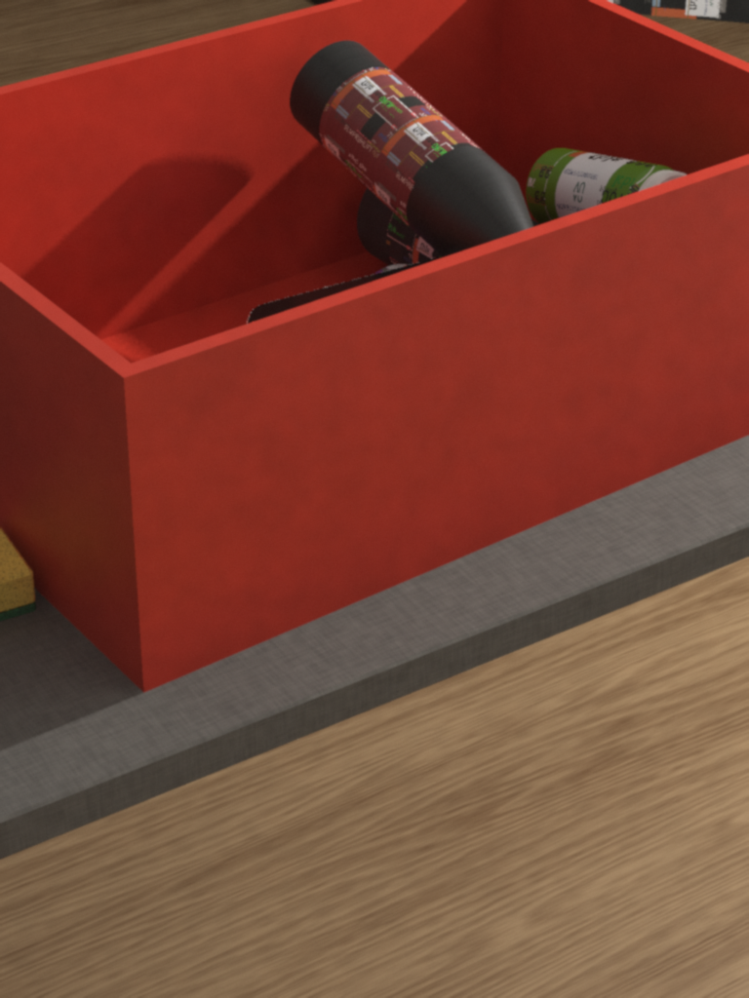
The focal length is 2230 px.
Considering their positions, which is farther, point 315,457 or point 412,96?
point 412,96

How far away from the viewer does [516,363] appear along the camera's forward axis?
1.416 metres

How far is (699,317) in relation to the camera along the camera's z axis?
1506 millimetres

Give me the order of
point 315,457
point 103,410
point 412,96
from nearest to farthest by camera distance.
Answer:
1. point 103,410
2. point 315,457
3. point 412,96

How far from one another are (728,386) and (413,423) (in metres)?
0.287

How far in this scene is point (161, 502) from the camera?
1286mm

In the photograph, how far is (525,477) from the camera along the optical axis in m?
1.472

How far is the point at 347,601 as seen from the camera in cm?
142.2

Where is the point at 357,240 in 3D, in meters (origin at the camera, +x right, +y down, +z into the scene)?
(-0.014, -0.212, 1.820)

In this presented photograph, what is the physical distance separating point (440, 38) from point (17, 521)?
1.934 ft

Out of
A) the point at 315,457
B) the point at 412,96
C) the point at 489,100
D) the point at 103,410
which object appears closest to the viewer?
the point at 103,410

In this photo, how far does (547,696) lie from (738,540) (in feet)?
3.810

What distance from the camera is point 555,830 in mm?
2450

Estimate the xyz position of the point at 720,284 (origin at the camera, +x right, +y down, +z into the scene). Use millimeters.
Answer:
(233, -145, 1504)

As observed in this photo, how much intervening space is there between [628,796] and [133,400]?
1384 mm

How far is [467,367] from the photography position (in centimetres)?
139.0

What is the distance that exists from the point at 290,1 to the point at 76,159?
3036 millimetres

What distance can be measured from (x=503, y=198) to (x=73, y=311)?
345 millimetres

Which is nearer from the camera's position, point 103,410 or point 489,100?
point 103,410

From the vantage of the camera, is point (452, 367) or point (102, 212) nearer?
point (452, 367)

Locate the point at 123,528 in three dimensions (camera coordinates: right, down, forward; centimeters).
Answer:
(-14.6, 1.7, 129.3)

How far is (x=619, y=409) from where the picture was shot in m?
1.500

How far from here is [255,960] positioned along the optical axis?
2.282 m
